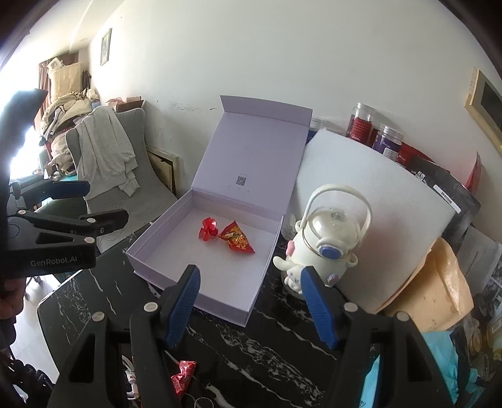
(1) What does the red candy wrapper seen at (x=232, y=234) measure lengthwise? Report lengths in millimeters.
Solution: Around 62 mm.
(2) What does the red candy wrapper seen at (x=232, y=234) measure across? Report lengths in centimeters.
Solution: Around 4.0 cm.
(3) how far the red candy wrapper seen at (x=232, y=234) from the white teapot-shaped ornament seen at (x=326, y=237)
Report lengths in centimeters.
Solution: Around 19.8 cm.
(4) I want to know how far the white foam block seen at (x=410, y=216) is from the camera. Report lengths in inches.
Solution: Around 8.5 in.
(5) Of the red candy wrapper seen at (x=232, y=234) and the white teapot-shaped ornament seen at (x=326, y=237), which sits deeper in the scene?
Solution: The red candy wrapper.
